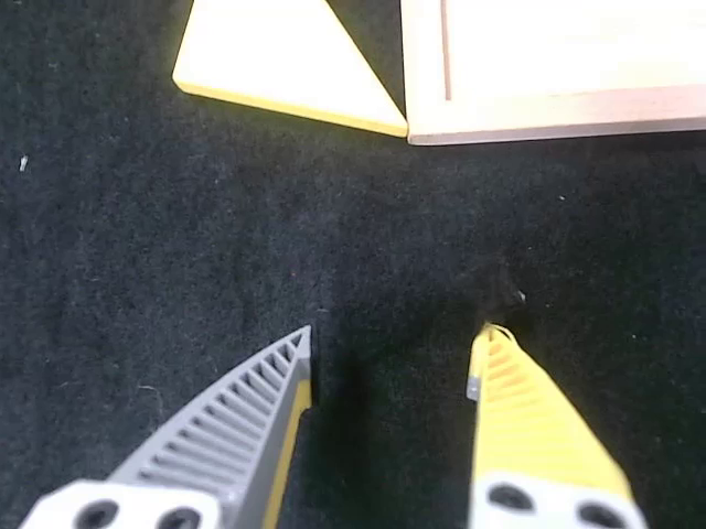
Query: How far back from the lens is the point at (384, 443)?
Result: 13.3 cm
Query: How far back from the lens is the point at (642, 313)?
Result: 13.3 cm
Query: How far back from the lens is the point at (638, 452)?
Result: 12.9 cm
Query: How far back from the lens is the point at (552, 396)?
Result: 9.9 cm
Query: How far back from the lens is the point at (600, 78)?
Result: 13.7 cm
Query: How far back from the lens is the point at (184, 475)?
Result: 8.0 cm
